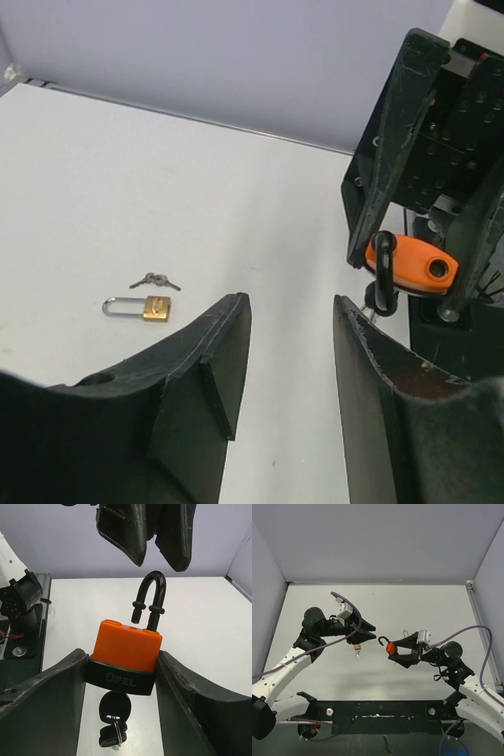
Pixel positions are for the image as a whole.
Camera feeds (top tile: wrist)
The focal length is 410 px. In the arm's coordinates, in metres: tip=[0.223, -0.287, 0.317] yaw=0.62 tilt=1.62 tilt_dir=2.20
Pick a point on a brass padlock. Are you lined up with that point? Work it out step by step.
Brass padlock: at (156, 307)
Where the gripper would land, going straight down: (241, 494)
Offset right in the picture ≈ -0.119 m
Offset up in the picture ≈ 0.182 m
Picture right, in the arm's axes = (cos(yaw), sin(yaw)) = (cos(0.62), sin(0.62)) = (0.814, 0.581)
Picture up, in the arm's axes = (-sin(yaw), cos(yaw)) = (-0.581, 0.814)
Move = offset right × picture right + offset up × picture up = -0.119 × (0.814, 0.581) + 0.182 × (-0.581, 0.814) = (-0.203, 0.079) m
Target = tip + move = (0.223, -0.287) + (-0.203, 0.079) = (0.020, -0.208) m
Distance to move = √((-0.203)² + 0.079²) = 0.218 m
Lined up (within 0.02 m)? 0.218 ≥ 0.02, so no
